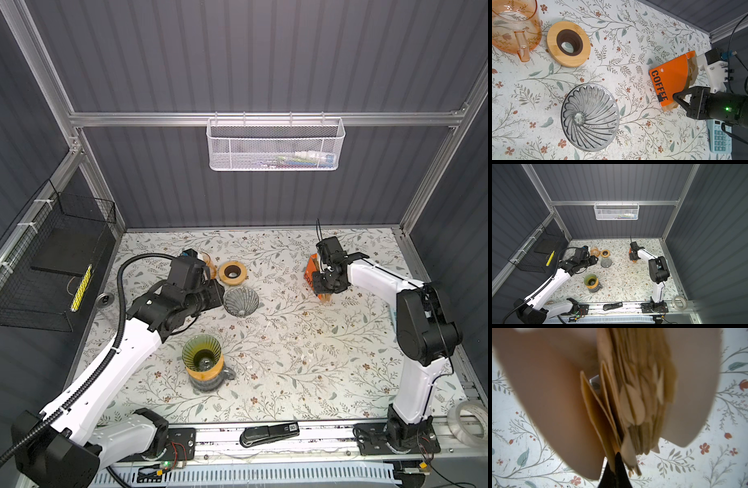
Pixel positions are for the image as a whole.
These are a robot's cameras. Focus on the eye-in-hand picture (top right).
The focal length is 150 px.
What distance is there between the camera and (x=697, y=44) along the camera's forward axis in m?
0.694

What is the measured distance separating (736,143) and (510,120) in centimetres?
81.9

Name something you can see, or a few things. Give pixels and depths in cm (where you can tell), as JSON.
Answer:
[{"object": "wooden ring", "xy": [568, 43]}, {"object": "blue calculator", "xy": [719, 140], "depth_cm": 56.1}, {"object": "orange glass carafe", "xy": [509, 20]}, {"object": "grey ribbed glass dripper", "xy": [590, 117]}]

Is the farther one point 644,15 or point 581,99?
point 644,15

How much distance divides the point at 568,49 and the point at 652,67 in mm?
269

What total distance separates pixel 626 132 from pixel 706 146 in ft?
1.109

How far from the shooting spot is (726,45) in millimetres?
789

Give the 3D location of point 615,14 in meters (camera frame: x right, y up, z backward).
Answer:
(-0.018, 0.183, -0.464)

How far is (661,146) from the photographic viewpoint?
425 mm

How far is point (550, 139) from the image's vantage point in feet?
0.874

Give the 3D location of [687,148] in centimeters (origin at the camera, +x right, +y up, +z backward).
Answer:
(21.0, -20.5, -48.4)

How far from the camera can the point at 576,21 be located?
377 millimetres

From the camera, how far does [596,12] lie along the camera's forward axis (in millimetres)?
423

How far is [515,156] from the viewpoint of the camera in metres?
0.226

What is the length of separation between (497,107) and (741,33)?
93.8 cm

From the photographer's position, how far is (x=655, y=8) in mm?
589

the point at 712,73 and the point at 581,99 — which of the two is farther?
the point at 712,73

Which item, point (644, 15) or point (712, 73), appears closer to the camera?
point (712, 73)
